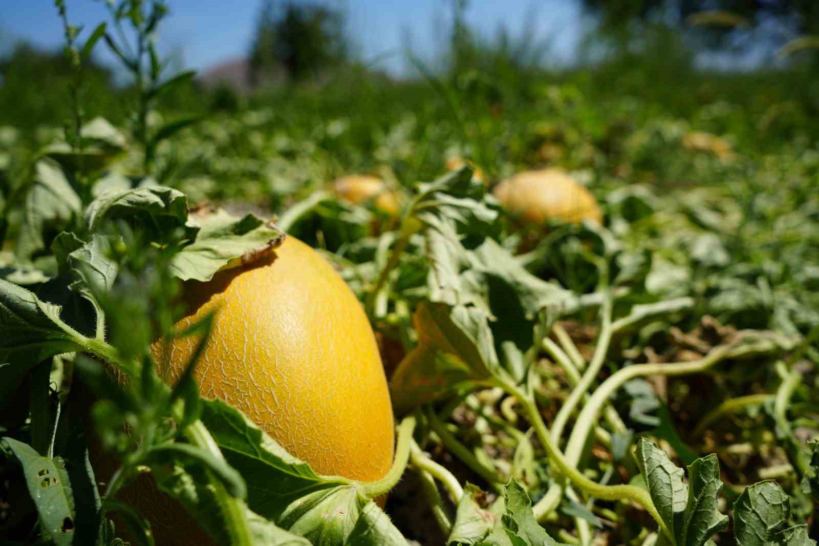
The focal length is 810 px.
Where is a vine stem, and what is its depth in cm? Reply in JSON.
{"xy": [604, 398], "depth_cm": 60.1}
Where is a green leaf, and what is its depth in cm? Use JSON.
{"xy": [295, 486], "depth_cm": 43.1}
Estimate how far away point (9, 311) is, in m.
0.441
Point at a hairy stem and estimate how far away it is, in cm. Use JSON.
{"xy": [570, 469], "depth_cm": 52.9}
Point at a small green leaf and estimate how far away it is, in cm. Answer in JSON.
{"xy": [224, 245], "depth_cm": 50.0}
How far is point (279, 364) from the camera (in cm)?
47.4
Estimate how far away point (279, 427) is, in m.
0.465
